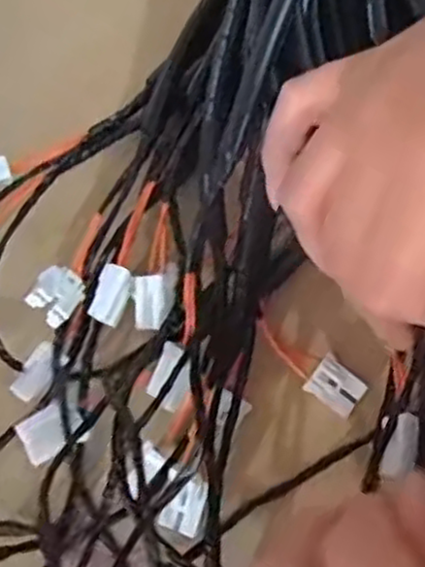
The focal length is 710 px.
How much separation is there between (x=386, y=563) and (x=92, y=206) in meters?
0.178

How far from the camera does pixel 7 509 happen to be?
0.289 m

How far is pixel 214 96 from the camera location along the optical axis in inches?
9.45

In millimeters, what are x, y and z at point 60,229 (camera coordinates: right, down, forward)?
(-58, -23, 290)

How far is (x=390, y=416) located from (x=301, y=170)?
87 millimetres

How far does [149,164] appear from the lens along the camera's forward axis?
0.879 ft

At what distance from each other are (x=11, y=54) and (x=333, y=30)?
0.151 m

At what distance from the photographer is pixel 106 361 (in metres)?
0.273

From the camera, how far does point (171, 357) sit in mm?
248

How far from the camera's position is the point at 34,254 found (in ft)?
0.947

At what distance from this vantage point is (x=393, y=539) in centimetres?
17.5

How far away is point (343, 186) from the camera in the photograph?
0.612 ft

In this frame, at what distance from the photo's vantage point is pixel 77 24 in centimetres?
31.2

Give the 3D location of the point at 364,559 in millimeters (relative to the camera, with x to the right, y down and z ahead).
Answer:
(36, 63, 172)

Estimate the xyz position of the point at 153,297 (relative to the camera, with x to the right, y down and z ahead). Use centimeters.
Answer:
(-1.8, 0.4, 24.5)
